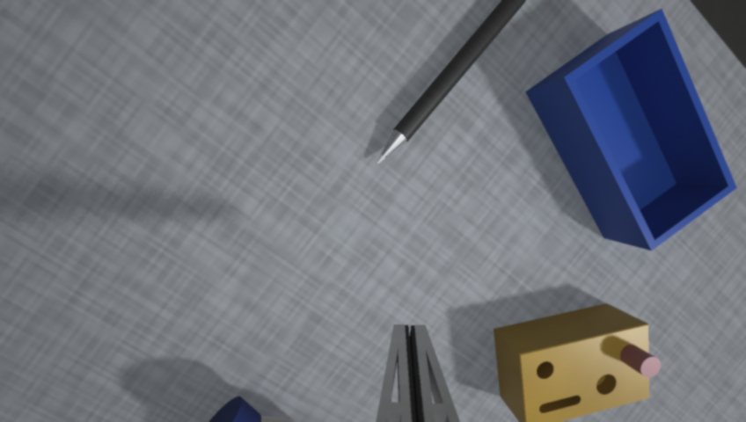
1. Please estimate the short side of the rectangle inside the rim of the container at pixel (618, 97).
4.6 cm
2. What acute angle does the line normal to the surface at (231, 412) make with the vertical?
90°
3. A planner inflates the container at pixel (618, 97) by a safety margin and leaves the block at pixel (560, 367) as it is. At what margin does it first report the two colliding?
4.0 cm
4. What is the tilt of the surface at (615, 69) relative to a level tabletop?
0°
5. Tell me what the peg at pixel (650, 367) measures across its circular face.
1.1 cm
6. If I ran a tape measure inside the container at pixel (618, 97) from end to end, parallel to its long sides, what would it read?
8.9 cm
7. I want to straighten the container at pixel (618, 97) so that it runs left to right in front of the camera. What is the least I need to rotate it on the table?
56°
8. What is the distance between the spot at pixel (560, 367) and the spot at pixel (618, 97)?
14.4 cm
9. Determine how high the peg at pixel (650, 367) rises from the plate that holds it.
1.1 cm
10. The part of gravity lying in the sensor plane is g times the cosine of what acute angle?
79°
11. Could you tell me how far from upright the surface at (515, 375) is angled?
0°
